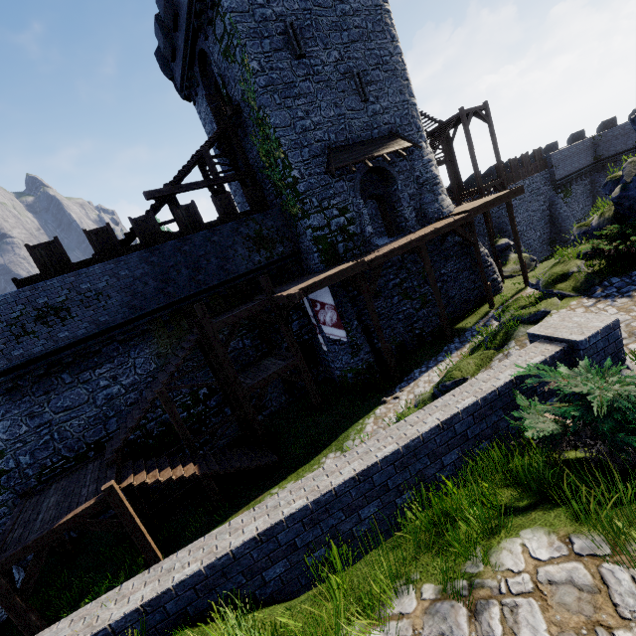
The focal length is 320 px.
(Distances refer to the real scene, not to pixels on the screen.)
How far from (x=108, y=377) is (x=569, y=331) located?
16.2 m

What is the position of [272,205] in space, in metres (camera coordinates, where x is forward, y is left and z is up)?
(18.64, 2.65, 6.61)

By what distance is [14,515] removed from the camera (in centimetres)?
1036

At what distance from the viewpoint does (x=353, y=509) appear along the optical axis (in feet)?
14.9

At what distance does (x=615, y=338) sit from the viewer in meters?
5.48

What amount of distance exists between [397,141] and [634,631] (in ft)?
65.8

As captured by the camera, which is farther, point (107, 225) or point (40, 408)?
point (107, 225)

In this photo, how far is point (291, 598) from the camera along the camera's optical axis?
4.30 metres

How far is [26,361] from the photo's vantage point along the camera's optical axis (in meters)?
12.2

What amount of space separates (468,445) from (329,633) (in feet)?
10.5

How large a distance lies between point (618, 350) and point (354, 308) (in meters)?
11.7

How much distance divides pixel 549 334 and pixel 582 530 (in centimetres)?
381

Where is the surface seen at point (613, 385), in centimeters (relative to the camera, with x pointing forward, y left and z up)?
(364, -338, -77)

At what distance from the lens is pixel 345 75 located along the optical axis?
54.9 feet

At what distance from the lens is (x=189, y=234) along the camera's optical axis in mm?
16094

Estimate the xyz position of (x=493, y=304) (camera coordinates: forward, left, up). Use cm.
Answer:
(1862, -1027, 79)

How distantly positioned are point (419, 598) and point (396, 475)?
1.83 m

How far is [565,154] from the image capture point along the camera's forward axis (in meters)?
31.6

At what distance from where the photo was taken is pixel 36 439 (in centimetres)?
1273

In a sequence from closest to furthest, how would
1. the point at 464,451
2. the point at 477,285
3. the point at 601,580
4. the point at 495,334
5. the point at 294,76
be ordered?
the point at 601,580
the point at 464,451
the point at 495,334
the point at 294,76
the point at 477,285

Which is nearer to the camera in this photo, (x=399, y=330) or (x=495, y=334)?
(x=495, y=334)

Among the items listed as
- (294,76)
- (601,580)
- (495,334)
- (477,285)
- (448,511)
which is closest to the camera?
(601,580)

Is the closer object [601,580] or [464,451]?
[601,580]
